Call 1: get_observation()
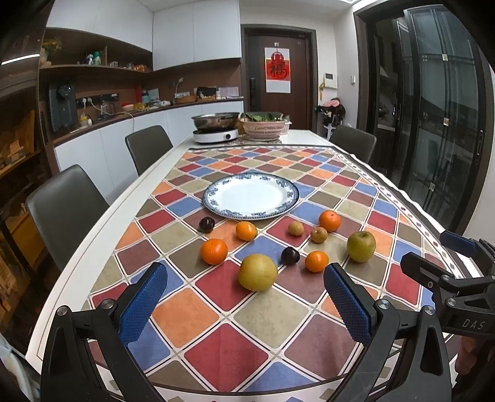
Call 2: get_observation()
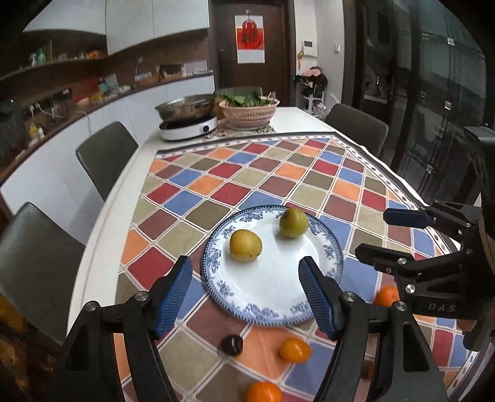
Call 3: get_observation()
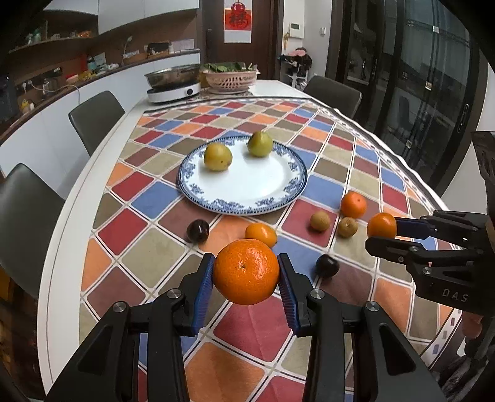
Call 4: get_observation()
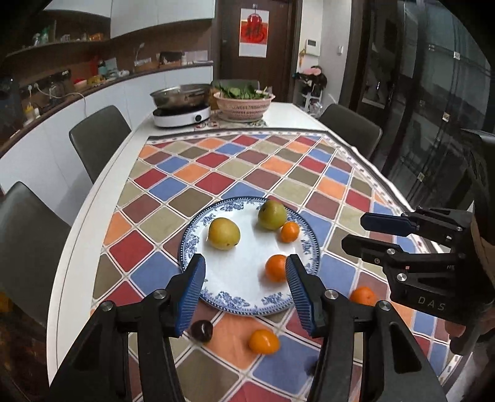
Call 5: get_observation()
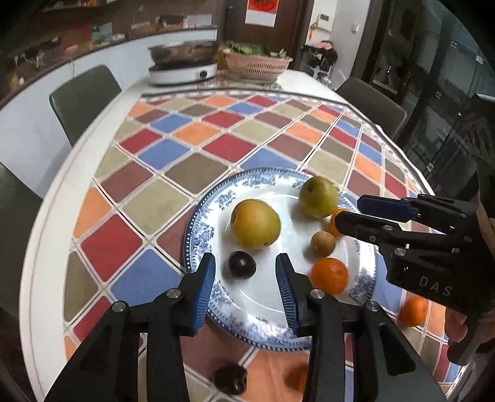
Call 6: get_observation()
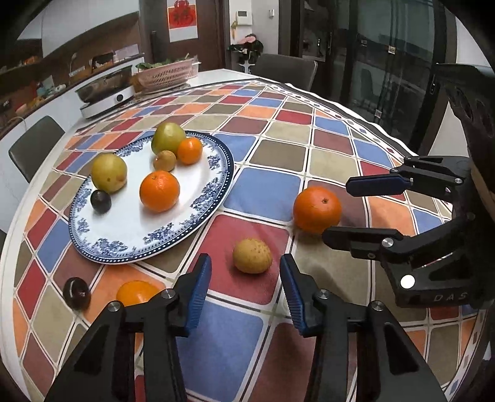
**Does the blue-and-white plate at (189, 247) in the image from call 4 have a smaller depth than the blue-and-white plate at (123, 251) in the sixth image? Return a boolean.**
false

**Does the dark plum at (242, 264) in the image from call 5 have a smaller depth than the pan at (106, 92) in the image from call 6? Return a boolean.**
true

